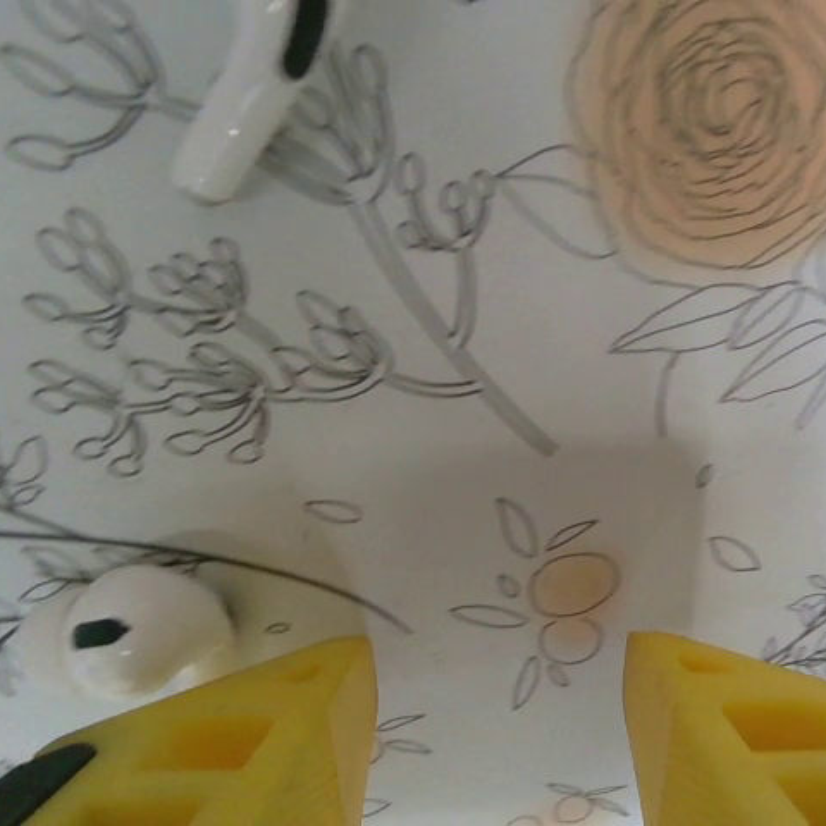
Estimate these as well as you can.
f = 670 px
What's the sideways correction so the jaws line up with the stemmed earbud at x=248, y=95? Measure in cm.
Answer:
left 2.4
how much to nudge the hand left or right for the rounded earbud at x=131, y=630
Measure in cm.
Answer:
left 4.6
